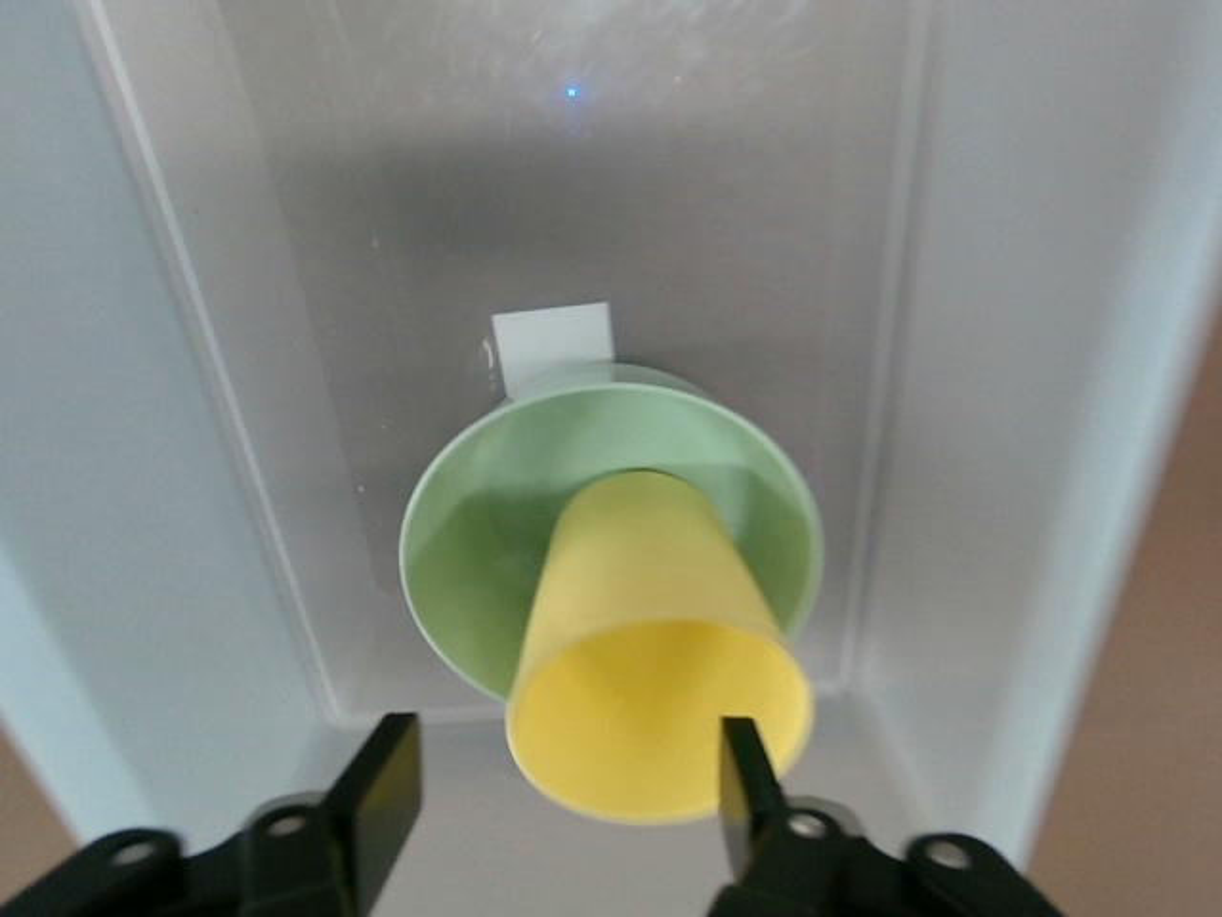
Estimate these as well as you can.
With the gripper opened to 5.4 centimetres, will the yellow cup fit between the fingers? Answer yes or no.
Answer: no
